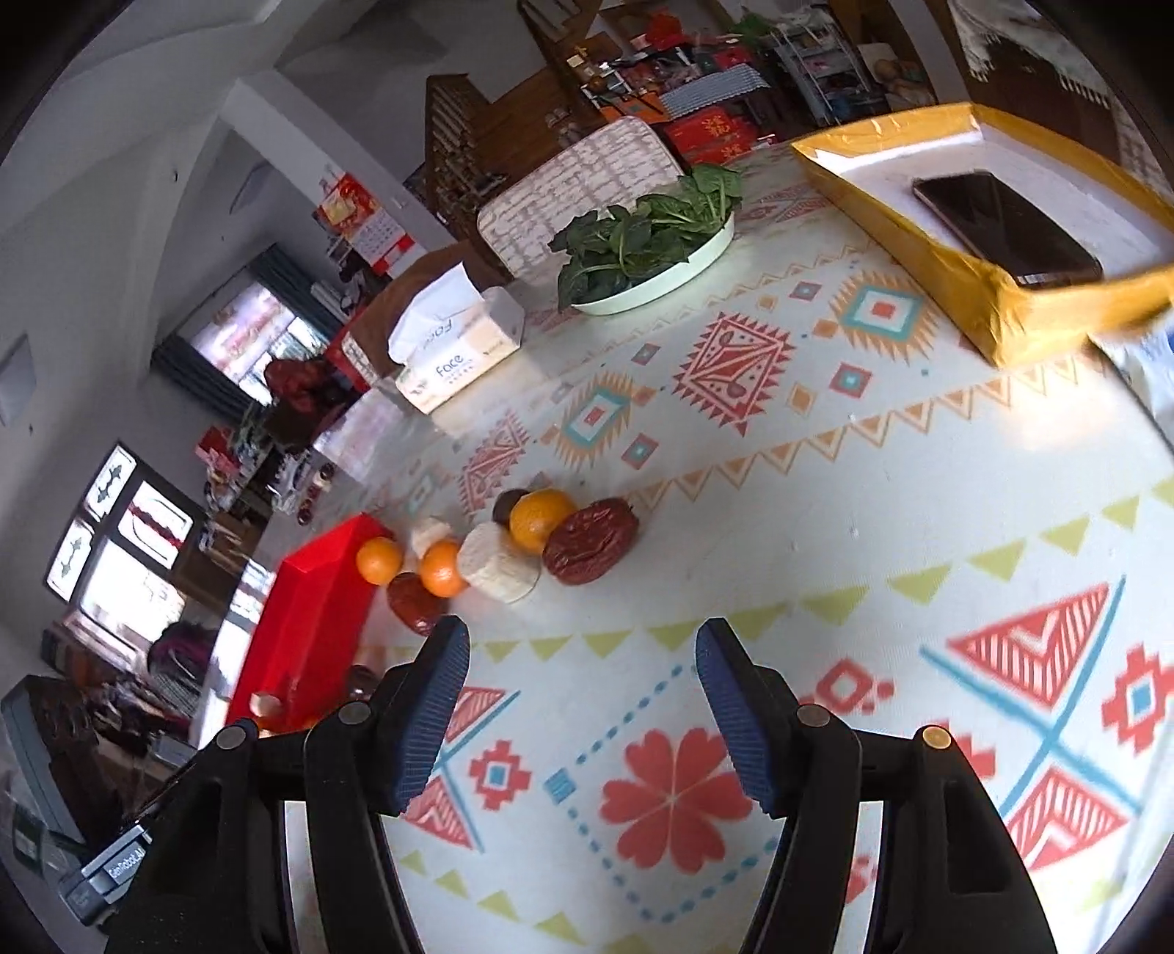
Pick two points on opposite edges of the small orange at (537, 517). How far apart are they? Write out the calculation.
Actual size ≈ 3.3 cm
Edge pixels: (516, 543), (560, 490)
Size in pixels = √((560 − 516)² + (543 − 490)²) = 69 px
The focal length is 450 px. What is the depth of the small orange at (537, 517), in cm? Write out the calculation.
Distance from the camera = focal length × actual size ÷ size in pixels = 450 × 3.3 ÷ 69 = 21.5 cm
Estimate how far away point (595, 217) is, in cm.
38.9
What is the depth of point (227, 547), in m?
3.590
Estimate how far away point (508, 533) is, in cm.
21.9
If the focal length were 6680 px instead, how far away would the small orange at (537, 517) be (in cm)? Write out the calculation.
Distance from the camera = focal length × actual size ÷ size in pixels = 6680 × 3.3 ÷ 69 = 319.5 cm
